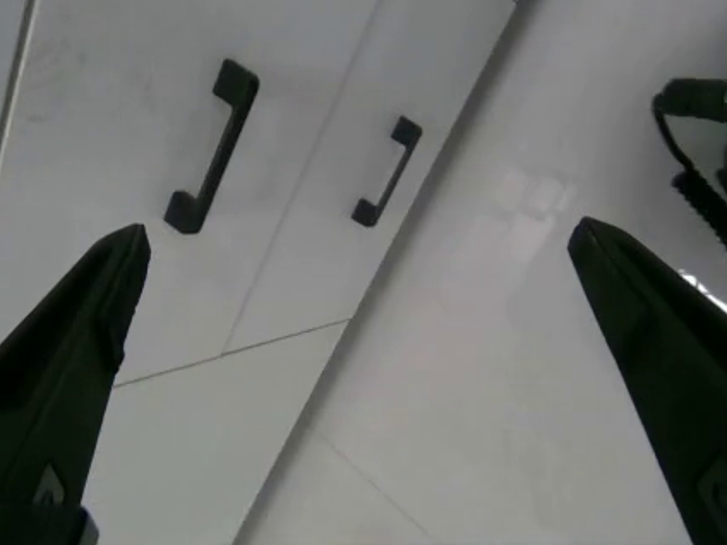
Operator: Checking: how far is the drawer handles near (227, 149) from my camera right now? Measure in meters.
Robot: 0.310 meters
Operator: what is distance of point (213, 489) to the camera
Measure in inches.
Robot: 21.5 inches
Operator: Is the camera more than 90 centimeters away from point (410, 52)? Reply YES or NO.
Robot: NO
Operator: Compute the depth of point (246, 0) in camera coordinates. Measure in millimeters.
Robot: 279 millimeters
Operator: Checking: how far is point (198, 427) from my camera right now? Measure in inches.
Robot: 18.2 inches
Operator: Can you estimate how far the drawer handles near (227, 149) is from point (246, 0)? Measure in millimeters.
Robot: 76 millimeters
